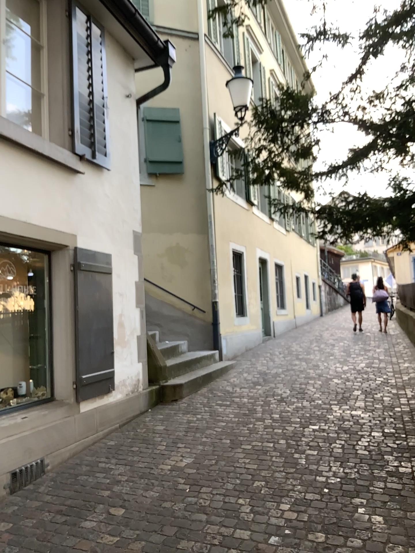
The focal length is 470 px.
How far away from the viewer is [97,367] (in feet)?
14.9

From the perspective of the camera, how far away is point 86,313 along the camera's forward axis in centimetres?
447

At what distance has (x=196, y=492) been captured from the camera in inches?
131

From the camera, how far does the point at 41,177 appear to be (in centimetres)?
406

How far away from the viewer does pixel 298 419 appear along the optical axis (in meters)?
4.90

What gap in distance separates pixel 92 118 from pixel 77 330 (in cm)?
215

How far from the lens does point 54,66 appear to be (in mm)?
4520

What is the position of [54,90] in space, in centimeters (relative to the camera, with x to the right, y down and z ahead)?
(-150, -179, 451)

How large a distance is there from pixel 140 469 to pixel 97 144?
10.3ft

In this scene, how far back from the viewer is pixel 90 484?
352cm

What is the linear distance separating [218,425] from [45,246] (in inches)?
97.4

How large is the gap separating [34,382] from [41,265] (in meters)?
1.08

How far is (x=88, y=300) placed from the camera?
4.51 metres

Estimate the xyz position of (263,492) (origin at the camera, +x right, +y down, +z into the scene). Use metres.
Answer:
(0.39, 1.55, 3.31)

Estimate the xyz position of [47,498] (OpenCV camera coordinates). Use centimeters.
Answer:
(-114, 159, 330)

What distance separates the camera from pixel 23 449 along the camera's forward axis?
11.6 ft

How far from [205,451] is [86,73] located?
387cm
